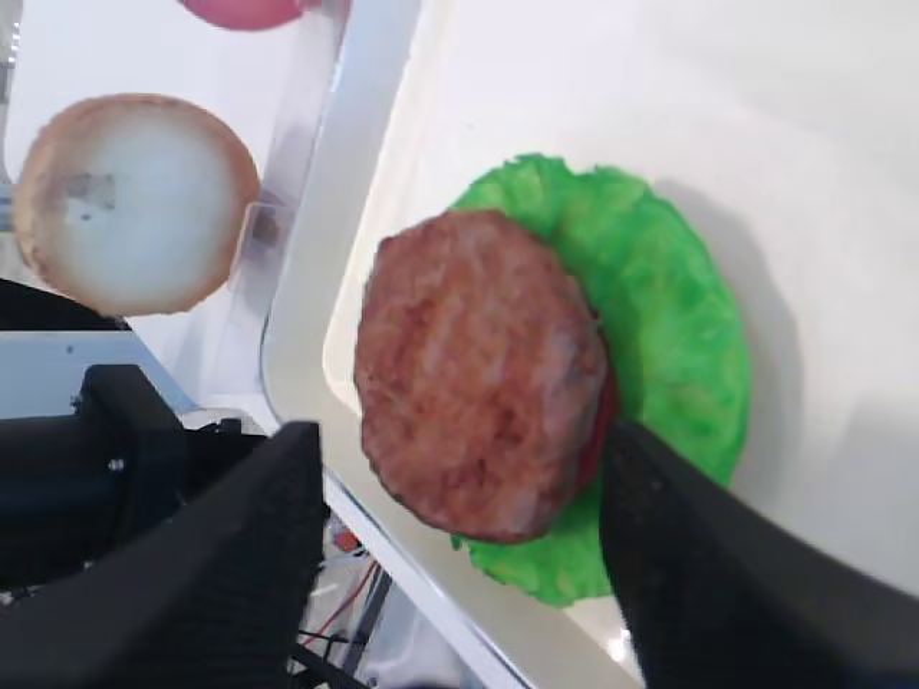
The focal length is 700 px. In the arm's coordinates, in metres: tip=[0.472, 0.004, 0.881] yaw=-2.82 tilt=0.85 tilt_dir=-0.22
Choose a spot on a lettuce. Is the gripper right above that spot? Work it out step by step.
Lettuce: pixel (675, 317)
Where the gripper would land: (696, 423)
Offset right in the picture ≈ 0.006 m (measured parallel to the ground, though from here the point appears left of the landing spot)
Offset up in the picture ≈ 0.028 m
Picture right, in the arm's axes = (cos(yaw), sin(yaw)) = (cos(-2.82), sin(-2.82)) = (-0.949, -0.316)
Picture up, in the arm's axes = (-sin(yaw), cos(yaw)) = (0.316, -0.949)
Move = offset right × picture right + offset up × picture up = 0.006 × (-0.949, -0.316) + 0.028 × (0.316, -0.949) = (0.003, -0.028) m
New position = tip + move = (0.472, 0.004) + (0.003, -0.028) = (0.475, -0.024) m
Distance to move = √(0.003² + (-0.028)²) = 0.028 m
Lined up (within 0.02 m)? 0.028 ≥ 0.02, so no
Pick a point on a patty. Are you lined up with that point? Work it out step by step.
Patty: pixel (481, 373)
Where the gripper would land: (696, 423)
Offset right in the picture ≈ -0.037 m
Offset up in the picture ≈ 0.013 m
Picture right, in the arm's axes = (cos(yaw), sin(yaw)) = (cos(-2.82), sin(-2.82)) = (-0.949, -0.316)
Picture up, in the arm's axes = (-sin(yaw), cos(yaw)) = (0.316, -0.949)
Move = offset right × picture right + offset up × picture up = -0.037 × (-0.949, -0.316) + 0.013 × (0.316, -0.949) = (0.039, -0.001) m
New position = tip + move = (0.472, 0.004) + (0.039, -0.001) = (0.511, 0.003) m
Distance to move = √(0.039² + (-0.001)²) = 0.039 m
Lined up (within 0.02 m)? 0.039 ≥ 0.02, so no
